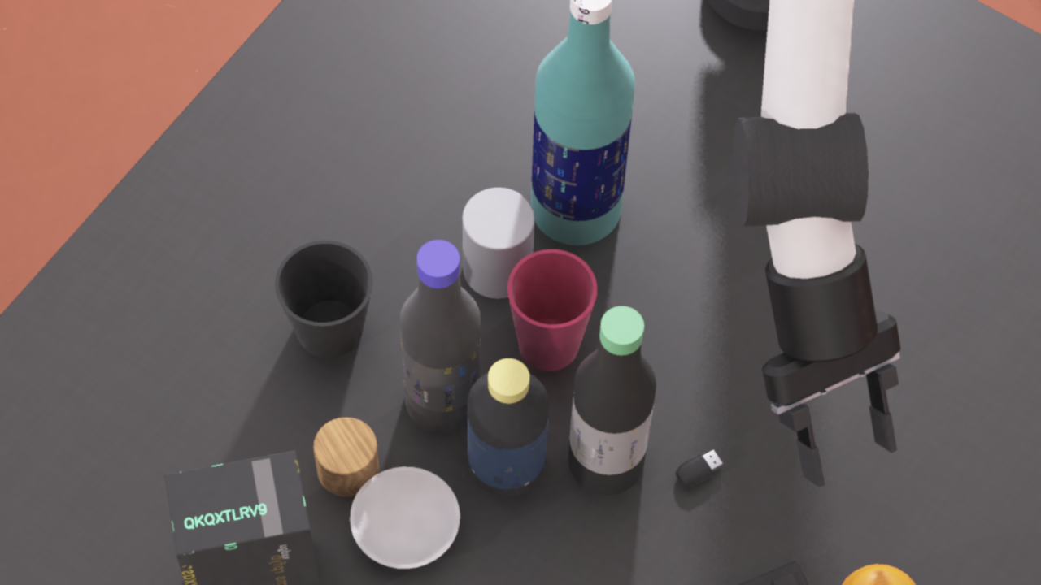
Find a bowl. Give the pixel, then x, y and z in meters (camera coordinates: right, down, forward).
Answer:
(405, 517), at (-0.089, 0.174, 1.748)

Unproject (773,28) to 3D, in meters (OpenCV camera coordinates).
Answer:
(0.174, -0.182, 1.556)

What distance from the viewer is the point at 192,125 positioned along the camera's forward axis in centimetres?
191.9

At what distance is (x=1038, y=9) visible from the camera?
275.8cm

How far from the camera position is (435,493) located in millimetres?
1749

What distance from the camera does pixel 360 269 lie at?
5.840 feet

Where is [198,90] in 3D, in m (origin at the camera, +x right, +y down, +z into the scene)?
(-0.383, -0.240, 2.683)

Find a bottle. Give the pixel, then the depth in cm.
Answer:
(612, 407), 163.4 cm

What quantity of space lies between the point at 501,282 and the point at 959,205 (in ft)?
1.297

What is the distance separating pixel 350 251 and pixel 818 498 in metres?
0.414

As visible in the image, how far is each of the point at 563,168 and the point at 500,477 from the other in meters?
0.246

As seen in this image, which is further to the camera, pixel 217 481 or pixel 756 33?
pixel 756 33

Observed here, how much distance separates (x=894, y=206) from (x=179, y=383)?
1.997 ft

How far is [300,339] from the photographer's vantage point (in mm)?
1800

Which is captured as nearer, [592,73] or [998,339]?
[592,73]

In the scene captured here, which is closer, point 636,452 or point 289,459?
point 289,459

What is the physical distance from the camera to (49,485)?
1760mm

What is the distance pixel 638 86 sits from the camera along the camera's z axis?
6.380 ft

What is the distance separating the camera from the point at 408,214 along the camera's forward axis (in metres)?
1.881
